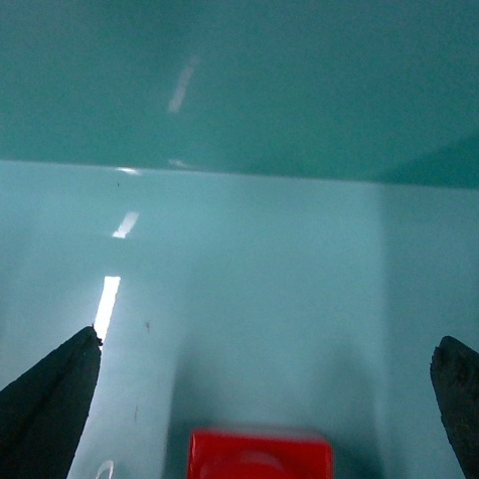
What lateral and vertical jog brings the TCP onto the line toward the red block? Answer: Left by 0.010 meters, then down by 0.021 meters
